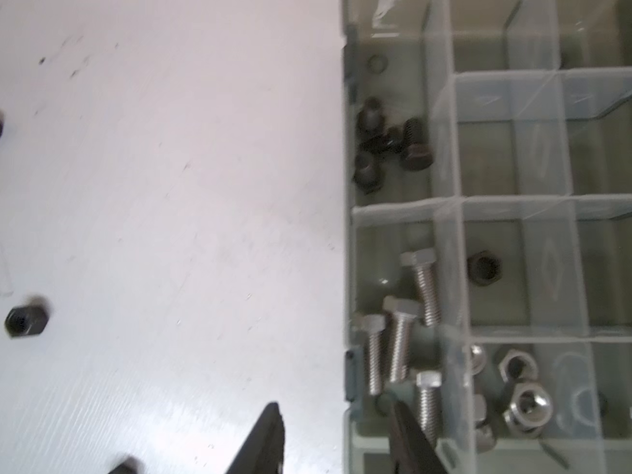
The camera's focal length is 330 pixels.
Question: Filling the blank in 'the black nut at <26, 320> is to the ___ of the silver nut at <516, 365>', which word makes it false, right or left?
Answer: right

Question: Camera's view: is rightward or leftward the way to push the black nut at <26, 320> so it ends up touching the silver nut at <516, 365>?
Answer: rightward

